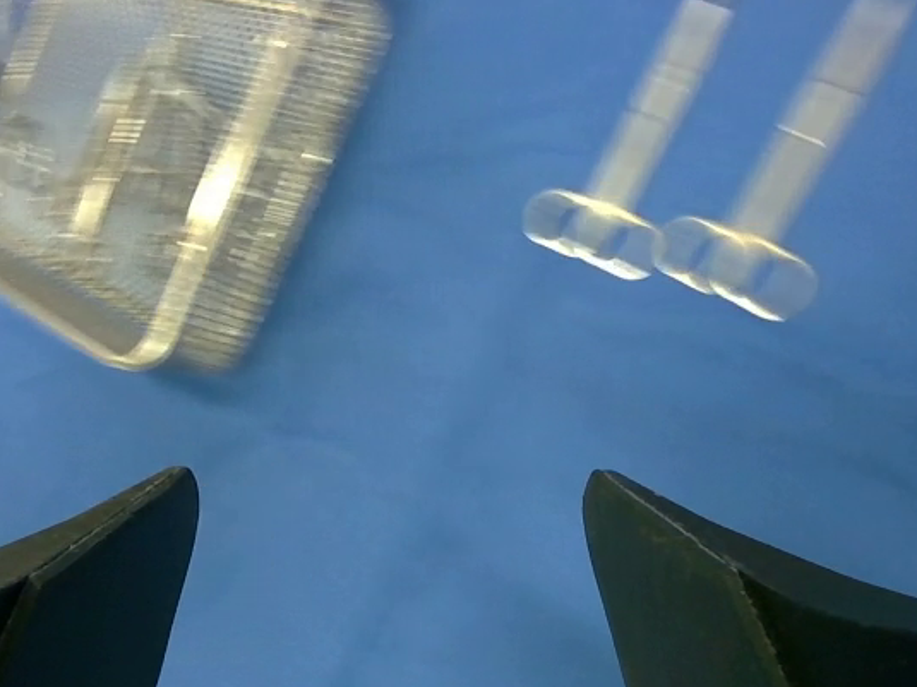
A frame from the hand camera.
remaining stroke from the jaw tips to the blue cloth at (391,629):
1.5 inches
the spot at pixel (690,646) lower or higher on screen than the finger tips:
lower
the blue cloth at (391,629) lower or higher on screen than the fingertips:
lower
